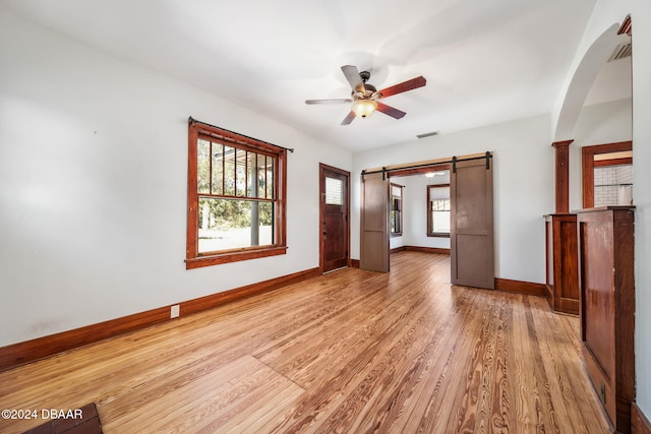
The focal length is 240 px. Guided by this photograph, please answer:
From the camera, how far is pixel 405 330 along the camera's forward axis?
2.44 metres

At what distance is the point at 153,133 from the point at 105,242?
122cm

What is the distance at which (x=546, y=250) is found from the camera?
348cm

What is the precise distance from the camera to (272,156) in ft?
13.1

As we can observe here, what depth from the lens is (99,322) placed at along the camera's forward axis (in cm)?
224

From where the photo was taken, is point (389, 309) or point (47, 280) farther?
point (389, 309)

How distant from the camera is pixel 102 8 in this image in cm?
187

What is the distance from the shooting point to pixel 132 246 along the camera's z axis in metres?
2.45

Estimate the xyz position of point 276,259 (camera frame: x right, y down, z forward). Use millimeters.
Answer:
(-815, 705, 3953)

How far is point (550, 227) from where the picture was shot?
10.2 ft

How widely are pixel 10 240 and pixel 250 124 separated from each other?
2683 millimetres

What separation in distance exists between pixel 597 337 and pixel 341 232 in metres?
4.16

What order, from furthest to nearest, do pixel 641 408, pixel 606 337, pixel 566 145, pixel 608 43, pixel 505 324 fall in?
pixel 566 145, pixel 505 324, pixel 608 43, pixel 606 337, pixel 641 408

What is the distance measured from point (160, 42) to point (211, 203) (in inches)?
69.6

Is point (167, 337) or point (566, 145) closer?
point (167, 337)

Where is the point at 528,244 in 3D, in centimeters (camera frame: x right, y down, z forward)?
(311, 42, 367)

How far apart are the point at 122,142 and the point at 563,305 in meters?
5.24

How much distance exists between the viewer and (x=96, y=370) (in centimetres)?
183

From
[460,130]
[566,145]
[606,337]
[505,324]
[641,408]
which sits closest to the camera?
[641,408]

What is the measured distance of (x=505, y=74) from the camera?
268cm

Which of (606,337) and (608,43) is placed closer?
(606,337)

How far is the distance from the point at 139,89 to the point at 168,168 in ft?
2.72

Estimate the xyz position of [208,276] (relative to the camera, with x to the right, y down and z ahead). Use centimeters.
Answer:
(-150, 76, 305)
